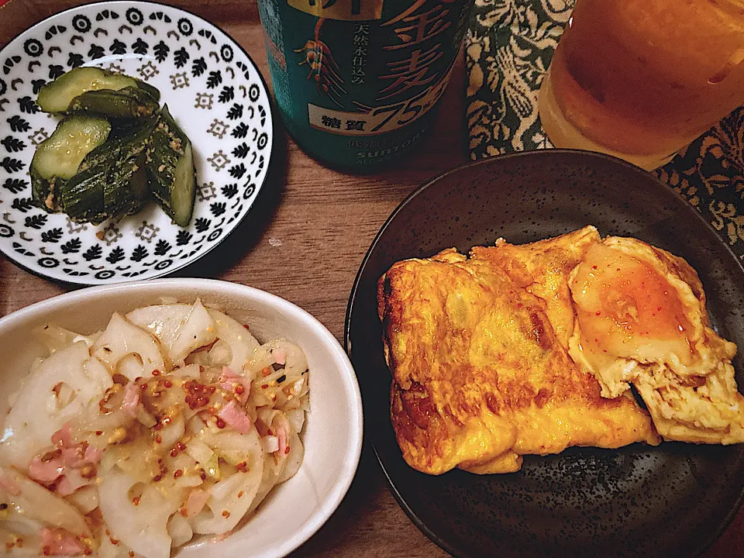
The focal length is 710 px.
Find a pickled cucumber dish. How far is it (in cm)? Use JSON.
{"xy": [111, 149], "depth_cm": 24.3}
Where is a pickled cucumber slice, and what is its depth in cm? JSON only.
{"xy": [84, 84], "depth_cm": 25.7}
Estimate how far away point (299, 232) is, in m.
0.254
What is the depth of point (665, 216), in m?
0.240
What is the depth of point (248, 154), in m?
0.257
